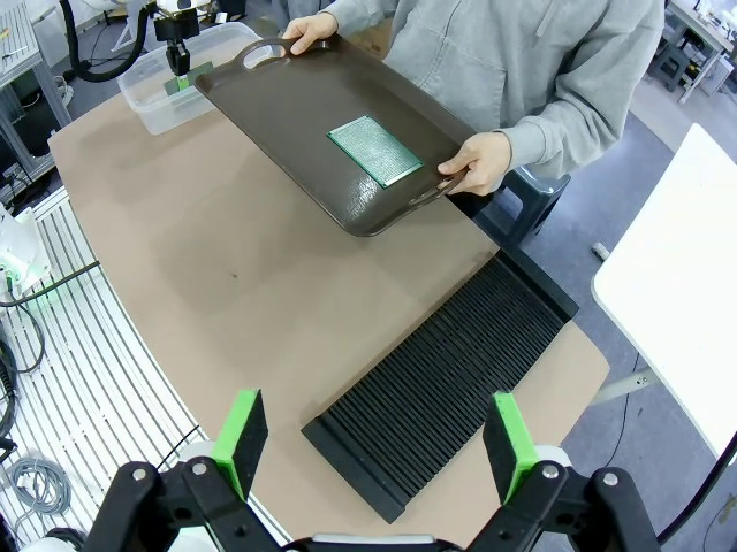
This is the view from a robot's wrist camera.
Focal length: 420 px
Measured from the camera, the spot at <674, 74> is 2.650 metres away.
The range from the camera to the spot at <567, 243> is 1.853 metres.
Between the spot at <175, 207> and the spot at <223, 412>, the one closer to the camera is the spot at <223, 412>.
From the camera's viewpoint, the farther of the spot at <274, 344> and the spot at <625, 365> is the spot at <625, 365>.
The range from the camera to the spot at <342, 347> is 0.640 metres.
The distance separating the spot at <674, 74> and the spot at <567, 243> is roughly 2.610 metres.
